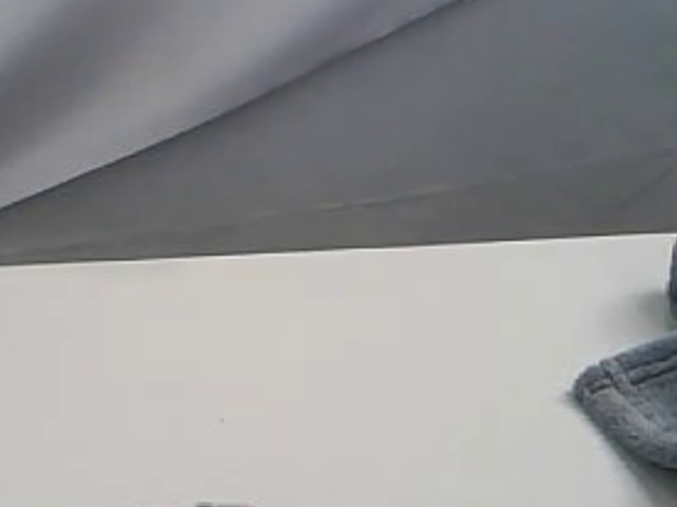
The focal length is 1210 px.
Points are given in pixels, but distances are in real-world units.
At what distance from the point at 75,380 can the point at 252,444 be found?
98 mm

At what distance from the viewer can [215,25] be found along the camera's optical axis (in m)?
0.995

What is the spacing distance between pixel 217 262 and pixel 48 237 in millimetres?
467

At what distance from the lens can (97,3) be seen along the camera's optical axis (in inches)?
37.76

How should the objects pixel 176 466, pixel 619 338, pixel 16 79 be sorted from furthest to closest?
1. pixel 16 79
2. pixel 619 338
3. pixel 176 466

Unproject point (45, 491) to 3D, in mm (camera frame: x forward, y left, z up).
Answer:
(466, 115, -94)

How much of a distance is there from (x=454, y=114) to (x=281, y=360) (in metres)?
0.577

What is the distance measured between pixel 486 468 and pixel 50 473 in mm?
173

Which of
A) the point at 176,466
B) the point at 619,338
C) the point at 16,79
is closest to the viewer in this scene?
the point at 176,466

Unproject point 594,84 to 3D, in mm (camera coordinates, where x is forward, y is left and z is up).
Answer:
(1113, -220, 146)

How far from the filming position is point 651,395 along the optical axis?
0.496m

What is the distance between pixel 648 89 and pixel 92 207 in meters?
0.501

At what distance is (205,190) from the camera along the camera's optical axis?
3.549 ft

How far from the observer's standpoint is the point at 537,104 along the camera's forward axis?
110.6cm

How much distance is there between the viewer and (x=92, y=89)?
39.26 inches

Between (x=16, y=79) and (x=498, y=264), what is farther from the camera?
(x=16, y=79)

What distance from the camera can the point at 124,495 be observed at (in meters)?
0.452

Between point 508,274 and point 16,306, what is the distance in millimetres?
249

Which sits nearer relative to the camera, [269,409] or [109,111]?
[269,409]

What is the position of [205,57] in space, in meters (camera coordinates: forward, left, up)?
(1.008, 0.110, 0.162)

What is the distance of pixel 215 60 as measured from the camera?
39.83 inches

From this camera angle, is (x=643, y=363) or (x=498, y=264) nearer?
(x=643, y=363)

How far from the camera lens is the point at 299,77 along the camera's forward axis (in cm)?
104.1
